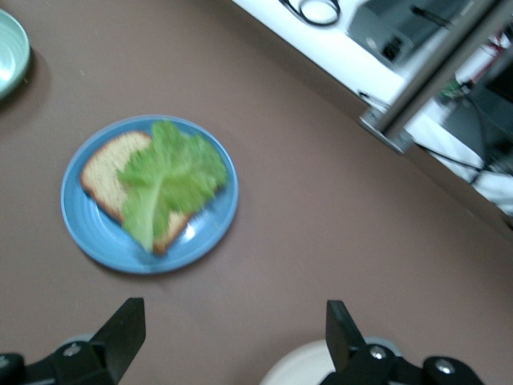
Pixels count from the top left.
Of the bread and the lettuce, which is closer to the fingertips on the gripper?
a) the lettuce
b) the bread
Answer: a)
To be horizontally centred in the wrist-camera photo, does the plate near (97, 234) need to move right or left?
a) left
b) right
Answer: b)
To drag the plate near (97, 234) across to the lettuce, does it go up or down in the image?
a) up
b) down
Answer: a)
